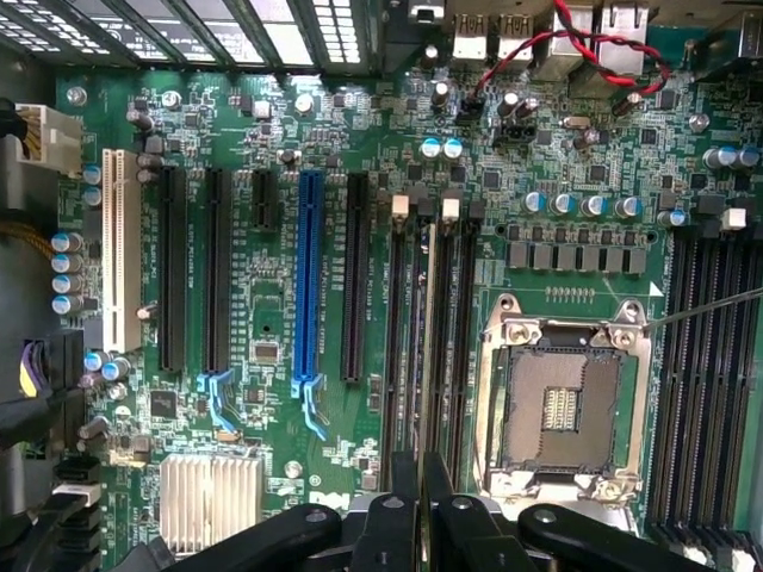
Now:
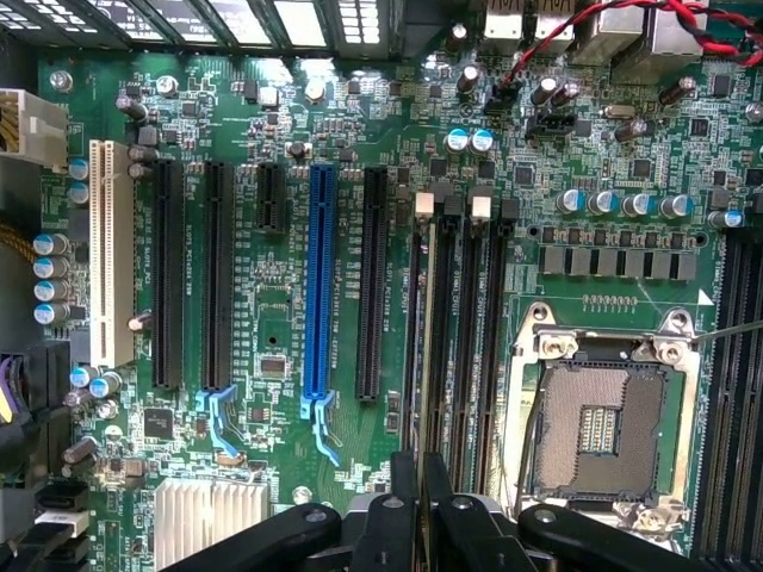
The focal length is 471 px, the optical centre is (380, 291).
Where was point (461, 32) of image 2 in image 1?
[433, 53]
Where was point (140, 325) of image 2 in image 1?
[147, 315]
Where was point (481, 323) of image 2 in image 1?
[453, 313]
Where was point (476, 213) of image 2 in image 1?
[446, 214]
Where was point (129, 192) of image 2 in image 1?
[137, 195]
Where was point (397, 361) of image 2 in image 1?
[379, 347]
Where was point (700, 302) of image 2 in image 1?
[651, 293]
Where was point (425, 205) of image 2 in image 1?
[401, 206]
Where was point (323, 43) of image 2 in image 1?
[310, 62]
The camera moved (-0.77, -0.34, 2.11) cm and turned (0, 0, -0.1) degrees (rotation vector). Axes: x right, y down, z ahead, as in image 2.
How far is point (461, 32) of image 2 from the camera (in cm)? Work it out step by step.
In image 1: (433, 53)
Lens distortion: small
Corrected for the turn = (433, 53) rotated by (0, 0, 0.1) degrees = (433, 53)
Parallax in x = 433 - 461 = -28 px
Pixels from centre = 433 - 380 = 53 px
Depth = (focal length * move right - pixels from centre * move ahead) / parallax = (471 * (-0.77) - 53 * 2.11) / (-28) = (-362.67 - 111.83) / (-28) = -474.5 / (-28) = 16.9 cm
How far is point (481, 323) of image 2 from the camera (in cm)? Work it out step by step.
In image 1: (453, 313)
Lens distortion: small
Corrected for the turn = (453, 313) rotated by (0, 0, 0.1) degrees = (453, 313)
Parallax in x = 453 - 481 = -28 px
Pixels from centre = 453 - 380 = 73 px
Depth = (focal length * move right - pixels from centre * move ahead) / parallax = (471 * (-0.77) - 73 * 2.11) / (-28) = (-362.67 - 154.03) / (-28) = -516.7 / (-28) = 18.5 cm
